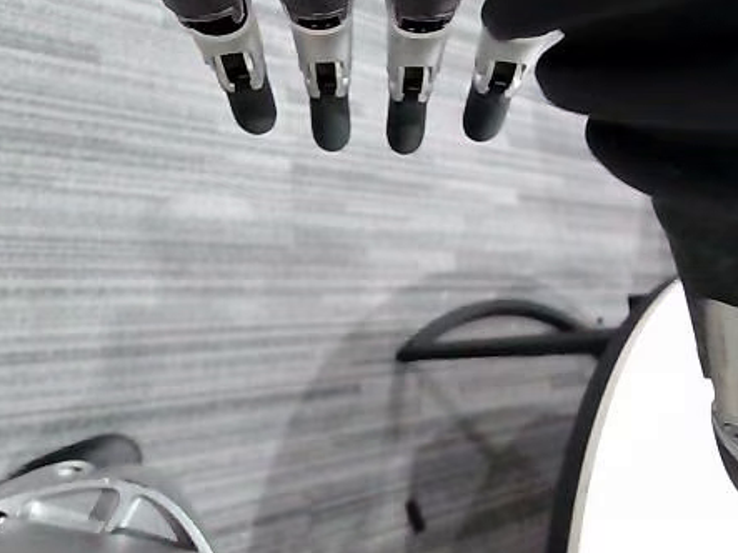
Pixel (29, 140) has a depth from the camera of twenty-one inches.
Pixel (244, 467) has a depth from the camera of twenty-three inches.
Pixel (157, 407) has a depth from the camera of twenty-two inches.
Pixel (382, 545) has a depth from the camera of twenty-six inches.
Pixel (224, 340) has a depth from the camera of twenty-three inches.
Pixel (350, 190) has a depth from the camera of twenty-eight inches.
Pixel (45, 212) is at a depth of twenty-one inches.
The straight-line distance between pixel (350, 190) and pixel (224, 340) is eleven inches.
